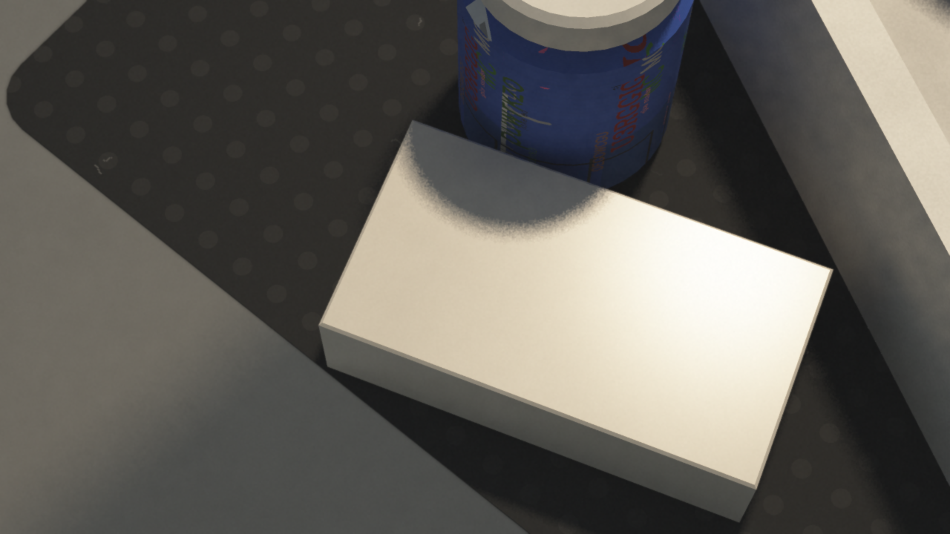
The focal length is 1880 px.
Operator: does the box at 574,319 sit further than 100 centimeters away from the lens
Write 1 for yes and 0 for no.
Robot: 0
Operator: At what distance from the camera does the spot at pixel 829,443 appear?
Robot: 50.5 centimeters from the camera.
Operator: Give me the depth of the spot at pixel 494,330.
Robot: About 48.2 centimeters.
